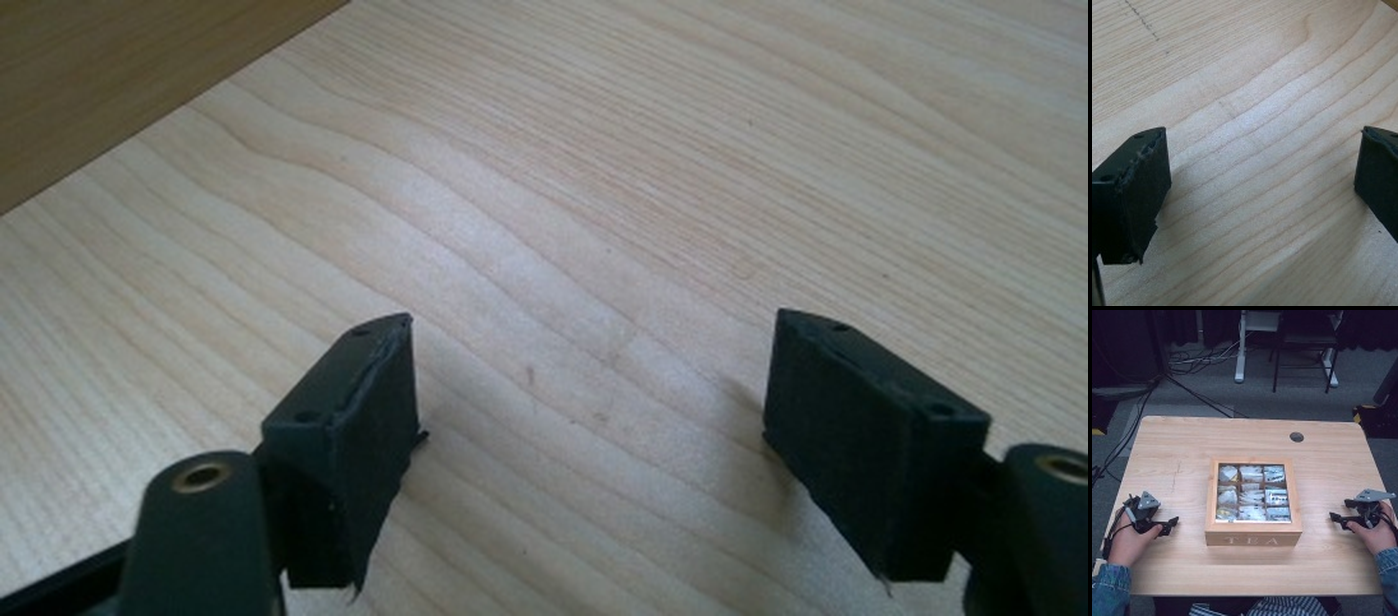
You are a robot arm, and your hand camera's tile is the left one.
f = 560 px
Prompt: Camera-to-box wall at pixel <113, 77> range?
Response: 0.134 m

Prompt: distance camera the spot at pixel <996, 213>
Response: 0.130 m

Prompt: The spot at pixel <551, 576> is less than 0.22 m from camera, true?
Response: yes

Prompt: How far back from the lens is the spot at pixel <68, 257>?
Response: 0.125 m

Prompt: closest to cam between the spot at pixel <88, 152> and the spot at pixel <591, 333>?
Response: the spot at pixel <591, 333>

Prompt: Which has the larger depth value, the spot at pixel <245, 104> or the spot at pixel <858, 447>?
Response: the spot at pixel <245, 104>

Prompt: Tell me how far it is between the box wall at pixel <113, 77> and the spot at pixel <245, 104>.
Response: 0.028 m

